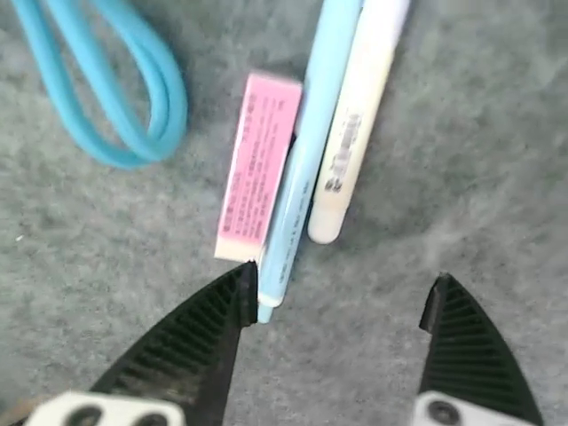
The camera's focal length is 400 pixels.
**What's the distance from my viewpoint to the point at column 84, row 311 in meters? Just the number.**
0.161

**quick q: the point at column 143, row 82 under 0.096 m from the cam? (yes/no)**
No.

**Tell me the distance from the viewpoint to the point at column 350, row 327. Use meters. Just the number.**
0.164

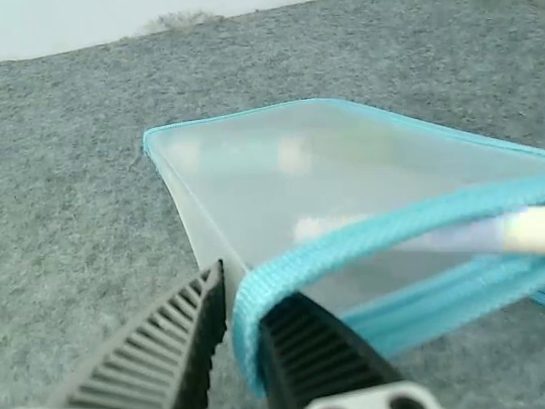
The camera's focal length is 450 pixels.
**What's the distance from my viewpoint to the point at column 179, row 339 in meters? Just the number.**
0.096

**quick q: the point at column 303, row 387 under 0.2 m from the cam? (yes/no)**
Yes.

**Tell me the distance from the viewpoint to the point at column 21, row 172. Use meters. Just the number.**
0.263

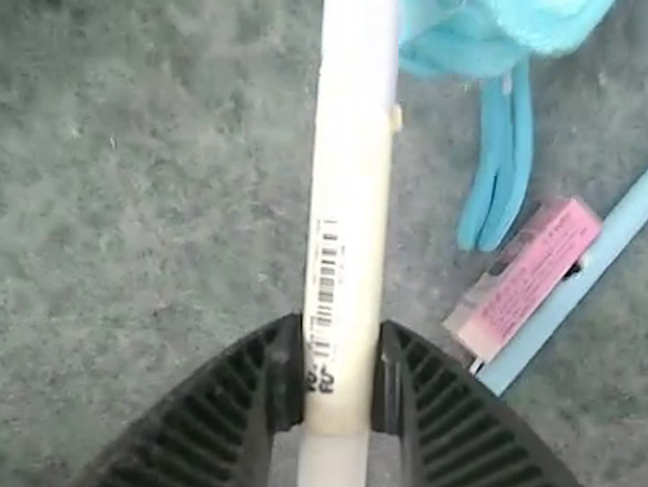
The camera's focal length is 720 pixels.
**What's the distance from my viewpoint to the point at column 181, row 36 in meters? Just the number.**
0.225

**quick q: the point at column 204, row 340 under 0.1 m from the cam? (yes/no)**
No.

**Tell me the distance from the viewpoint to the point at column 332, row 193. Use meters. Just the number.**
0.123

